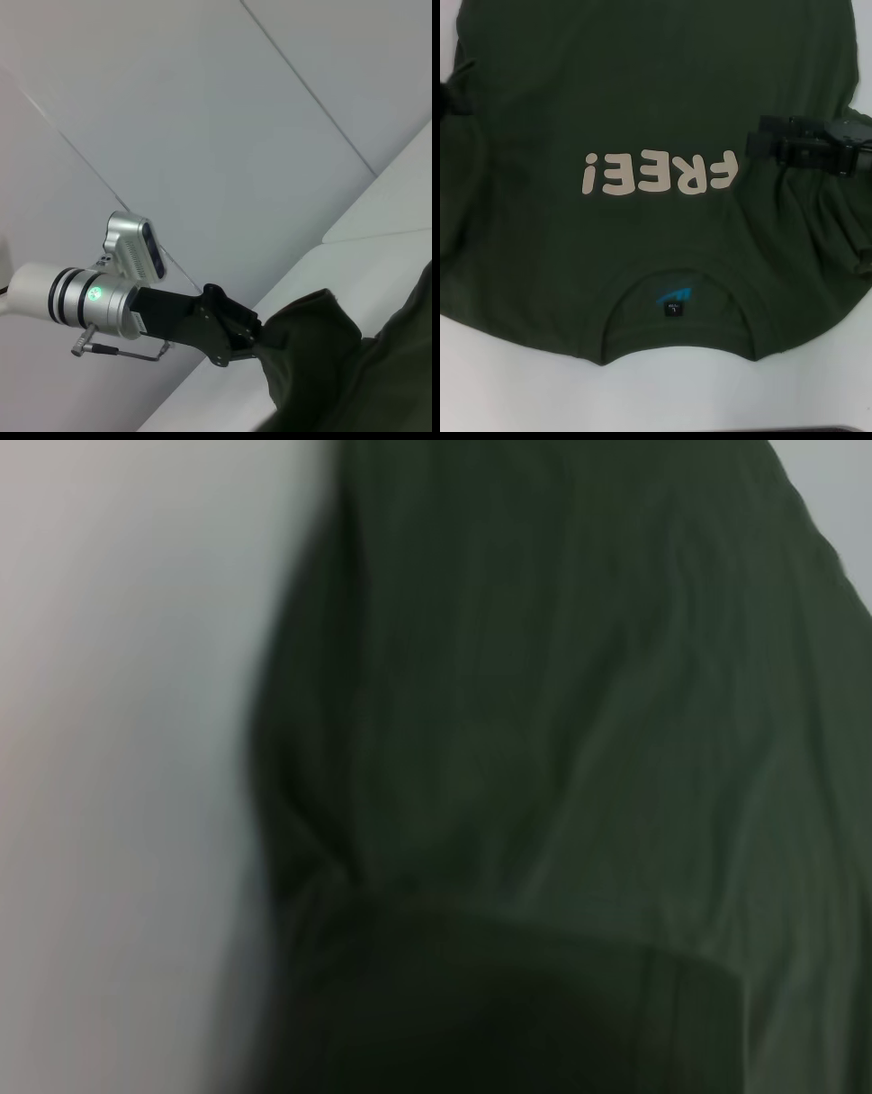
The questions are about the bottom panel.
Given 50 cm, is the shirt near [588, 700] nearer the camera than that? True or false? True
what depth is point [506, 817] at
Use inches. 12.1 in
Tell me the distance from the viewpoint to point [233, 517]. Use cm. 25.1 cm
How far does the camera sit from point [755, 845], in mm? 463 mm
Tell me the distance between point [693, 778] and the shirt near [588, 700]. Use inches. 3.5 in
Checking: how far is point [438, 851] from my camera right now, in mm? 276 mm
